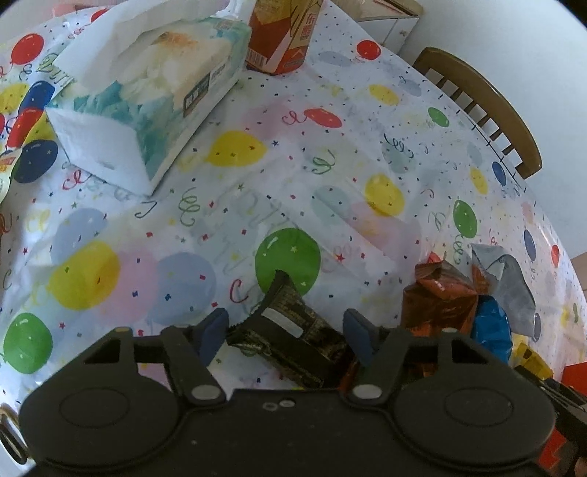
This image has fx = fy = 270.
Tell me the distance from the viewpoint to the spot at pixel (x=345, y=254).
19.6 cm
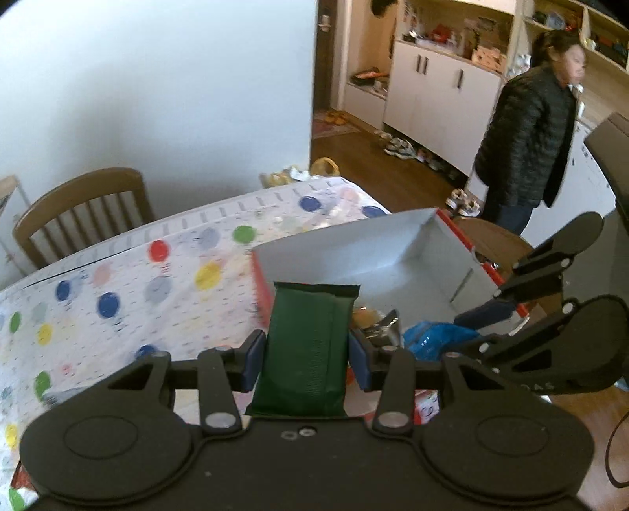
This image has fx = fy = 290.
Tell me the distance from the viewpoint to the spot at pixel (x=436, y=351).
20.6 cm
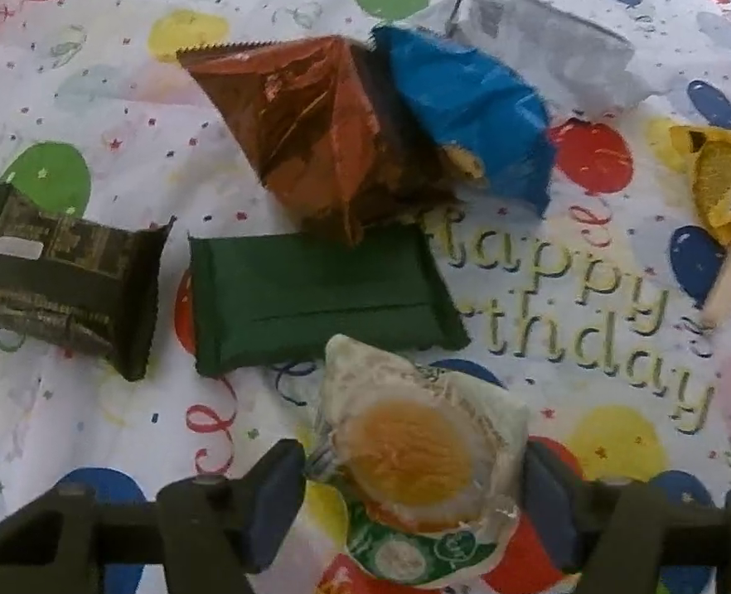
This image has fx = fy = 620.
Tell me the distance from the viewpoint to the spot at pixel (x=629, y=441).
19.8 cm
